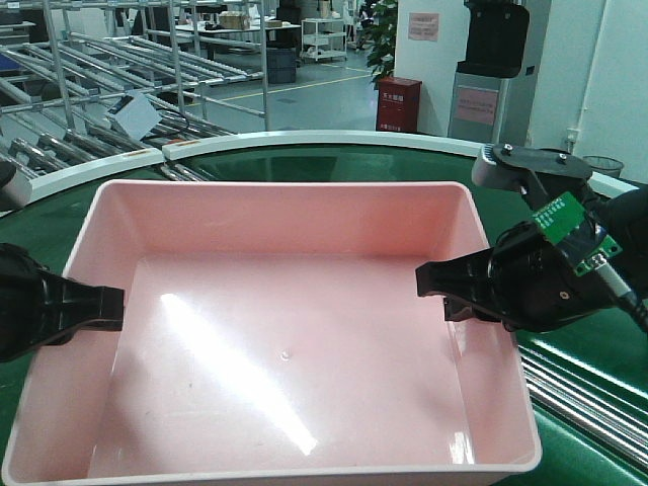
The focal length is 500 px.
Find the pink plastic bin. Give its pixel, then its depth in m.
(271, 330), 0.457 m
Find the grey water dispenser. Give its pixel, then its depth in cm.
(492, 97), 327.5 cm
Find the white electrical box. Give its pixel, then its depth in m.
(132, 112), 1.967 m
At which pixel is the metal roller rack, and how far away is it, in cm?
(74, 98), 218.6 cm
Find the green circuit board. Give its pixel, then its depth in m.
(562, 222), 0.280 m
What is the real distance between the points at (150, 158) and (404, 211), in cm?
129.2
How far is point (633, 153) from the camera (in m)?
3.087
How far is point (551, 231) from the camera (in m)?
0.282
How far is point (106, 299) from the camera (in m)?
0.304
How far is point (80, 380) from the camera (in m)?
0.374
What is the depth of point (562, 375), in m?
0.760
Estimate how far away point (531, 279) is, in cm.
31.4
